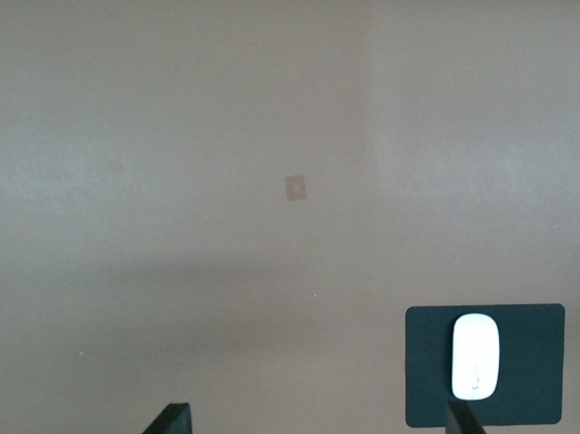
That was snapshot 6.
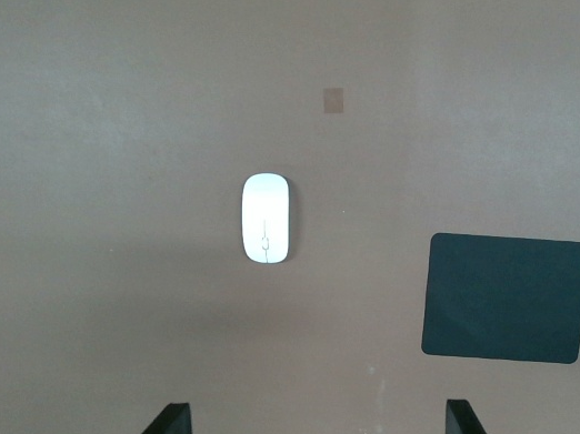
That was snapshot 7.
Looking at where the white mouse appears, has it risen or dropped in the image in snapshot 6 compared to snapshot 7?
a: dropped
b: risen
a

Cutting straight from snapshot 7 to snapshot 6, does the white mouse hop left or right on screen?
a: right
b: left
a

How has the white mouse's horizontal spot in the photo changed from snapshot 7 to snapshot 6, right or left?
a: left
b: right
b

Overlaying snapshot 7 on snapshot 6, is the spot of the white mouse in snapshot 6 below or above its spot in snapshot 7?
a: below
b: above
a

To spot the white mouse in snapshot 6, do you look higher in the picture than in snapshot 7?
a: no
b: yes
a

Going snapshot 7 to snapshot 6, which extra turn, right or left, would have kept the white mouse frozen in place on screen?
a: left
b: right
b

